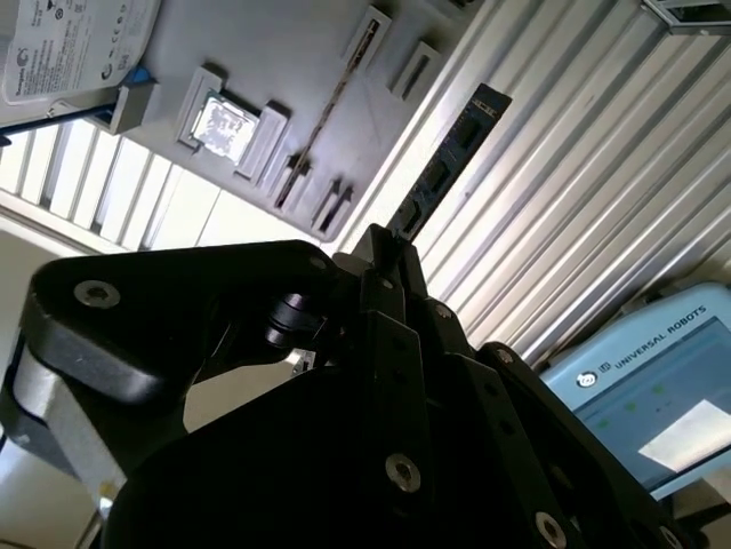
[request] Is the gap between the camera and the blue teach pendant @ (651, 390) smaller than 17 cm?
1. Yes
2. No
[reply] 2. No
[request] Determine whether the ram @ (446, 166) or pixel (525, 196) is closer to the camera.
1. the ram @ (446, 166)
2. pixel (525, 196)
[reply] 1. the ram @ (446, 166)
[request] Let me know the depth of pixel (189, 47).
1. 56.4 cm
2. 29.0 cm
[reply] 2. 29.0 cm
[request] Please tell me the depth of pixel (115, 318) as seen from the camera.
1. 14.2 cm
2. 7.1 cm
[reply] 2. 7.1 cm
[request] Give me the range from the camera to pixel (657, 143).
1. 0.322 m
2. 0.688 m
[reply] 1. 0.322 m
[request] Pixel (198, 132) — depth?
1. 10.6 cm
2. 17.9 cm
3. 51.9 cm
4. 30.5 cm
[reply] 4. 30.5 cm
